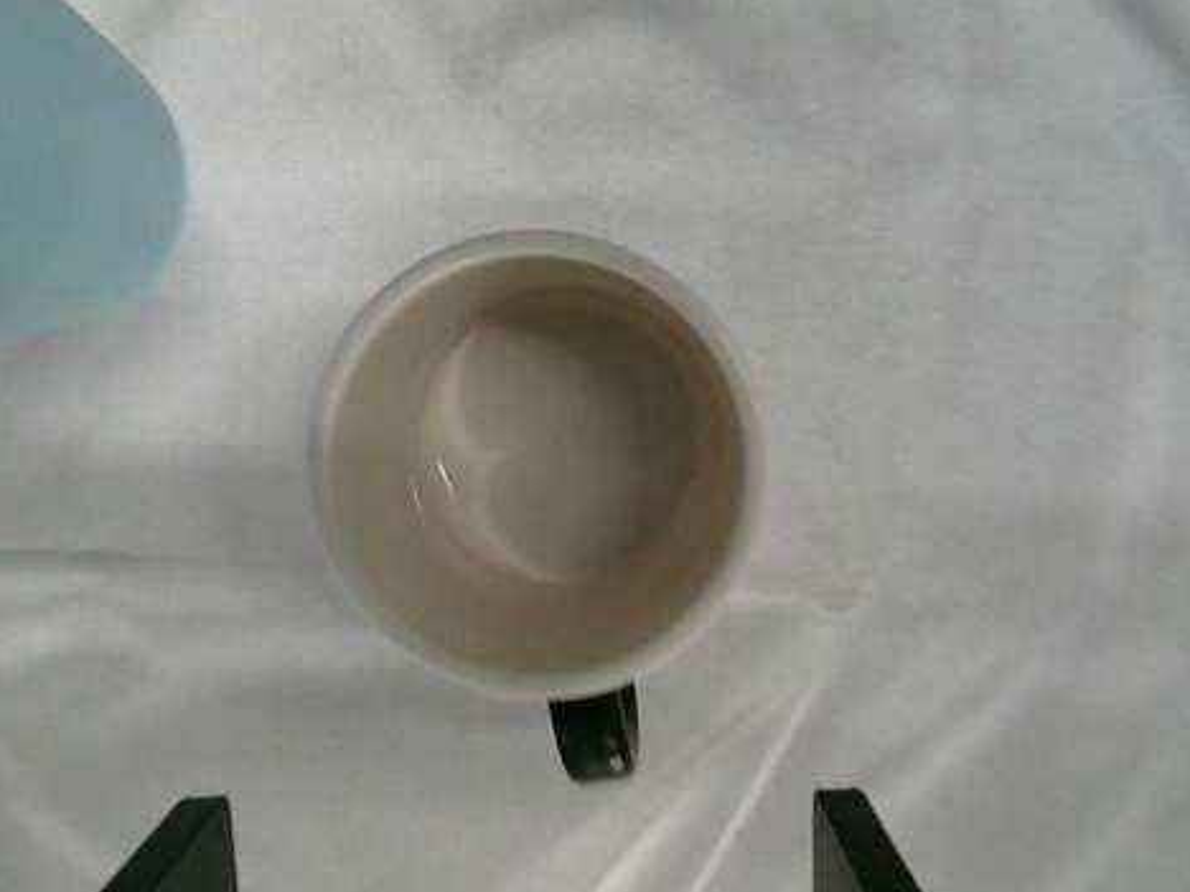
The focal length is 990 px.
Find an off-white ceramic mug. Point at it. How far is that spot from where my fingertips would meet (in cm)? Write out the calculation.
Where the fingertips would meet: pixel (529, 806), depth ≈ 16.4 cm
Off-white ceramic mug: pixel (532, 433), depth ≈ 26.5 cm
Forward = object depth - fingertip depth = 26.5 - 16.4 = 10.1 cm
Right of the fingertips ≈ -0.6 cm
Down from the fingertips ≈ -6.4 cm
Straight-line distance = sqrt(forward^2 + right^2 + down^2) = sqrt(10.1^2 + (-0.6)^2 + (-6.4)^2) = 12.0 cm
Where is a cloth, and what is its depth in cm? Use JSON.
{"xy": [1008, 128], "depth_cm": 26.1}
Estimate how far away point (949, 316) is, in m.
0.265
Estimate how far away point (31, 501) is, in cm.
28.3
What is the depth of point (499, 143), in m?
0.270
